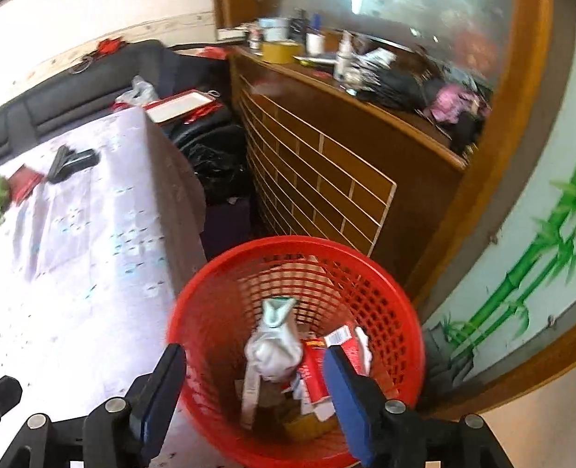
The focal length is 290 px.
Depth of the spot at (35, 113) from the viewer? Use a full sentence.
The spot at (35, 113) is at a depth of 973 millimetres.
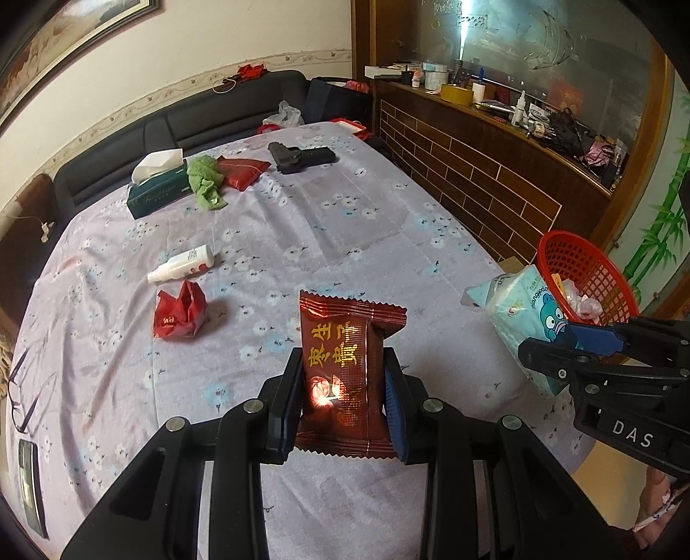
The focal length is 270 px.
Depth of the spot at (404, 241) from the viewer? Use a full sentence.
The spot at (404, 241) is at a depth of 330 millimetres.
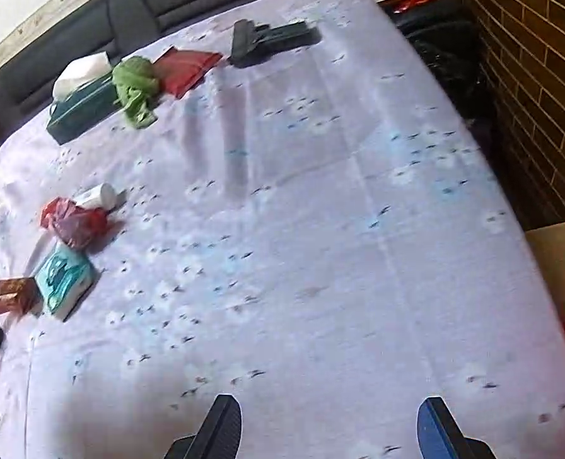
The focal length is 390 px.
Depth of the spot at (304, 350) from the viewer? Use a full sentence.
The spot at (304, 350) is at a depth of 224 millimetres.
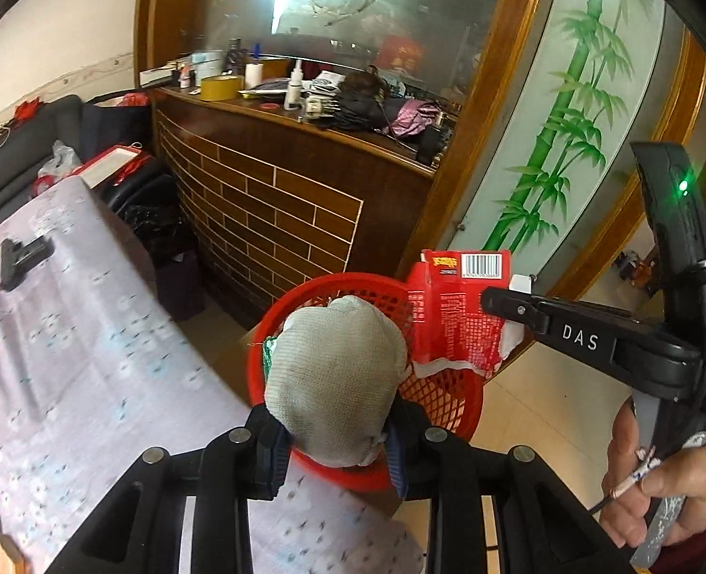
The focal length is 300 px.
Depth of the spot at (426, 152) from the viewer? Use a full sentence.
The spot at (426, 152) is at a depth of 412 millimetres.
